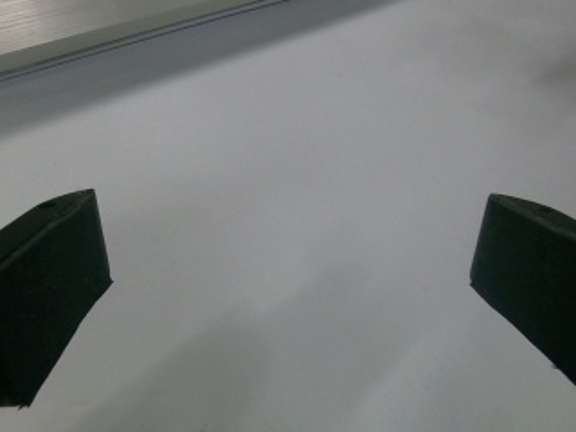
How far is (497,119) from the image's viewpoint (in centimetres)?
25.3

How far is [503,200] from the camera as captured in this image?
89mm

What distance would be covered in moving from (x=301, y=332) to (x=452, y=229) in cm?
9.3

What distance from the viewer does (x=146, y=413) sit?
0.117m

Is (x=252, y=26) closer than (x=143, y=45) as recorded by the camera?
No

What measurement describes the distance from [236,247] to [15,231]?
9.8 cm

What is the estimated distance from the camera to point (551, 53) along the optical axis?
319 mm

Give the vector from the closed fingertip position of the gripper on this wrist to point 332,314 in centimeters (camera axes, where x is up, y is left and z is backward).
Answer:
(-3.1, -1.4, -3.8)

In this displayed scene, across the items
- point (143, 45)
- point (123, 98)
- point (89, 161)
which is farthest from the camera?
point (143, 45)

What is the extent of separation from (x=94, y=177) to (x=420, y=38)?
257 millimetres

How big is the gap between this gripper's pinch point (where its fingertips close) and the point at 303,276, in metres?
0.049

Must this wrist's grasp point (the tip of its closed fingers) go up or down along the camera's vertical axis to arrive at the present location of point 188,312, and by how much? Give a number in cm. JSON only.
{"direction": "down", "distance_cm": 2.9}

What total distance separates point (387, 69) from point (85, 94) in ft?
0.631

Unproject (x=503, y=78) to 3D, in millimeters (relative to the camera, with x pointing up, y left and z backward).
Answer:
(97, -151, -284)

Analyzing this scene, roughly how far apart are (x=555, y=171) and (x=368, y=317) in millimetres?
157

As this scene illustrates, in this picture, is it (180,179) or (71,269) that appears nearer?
(71,269)

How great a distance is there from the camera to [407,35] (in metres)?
0.302

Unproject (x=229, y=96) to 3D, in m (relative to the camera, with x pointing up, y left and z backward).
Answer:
(0.070, 0.034, -0.225)

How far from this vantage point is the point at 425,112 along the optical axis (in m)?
0.246

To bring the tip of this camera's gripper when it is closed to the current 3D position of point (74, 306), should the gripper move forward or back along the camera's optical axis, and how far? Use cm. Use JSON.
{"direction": "back", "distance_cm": 3.7}

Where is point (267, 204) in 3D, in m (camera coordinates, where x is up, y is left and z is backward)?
(0.005, 0.010, -0.179)

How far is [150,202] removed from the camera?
169mm

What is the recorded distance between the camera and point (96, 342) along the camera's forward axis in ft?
0.418

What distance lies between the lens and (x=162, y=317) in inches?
5.42

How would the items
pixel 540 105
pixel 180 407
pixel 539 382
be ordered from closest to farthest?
pixel 180 407 < pixel 539 382 < pixel 540 105

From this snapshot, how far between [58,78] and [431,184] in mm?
212

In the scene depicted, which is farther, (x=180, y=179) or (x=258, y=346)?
(x=180, y=179)
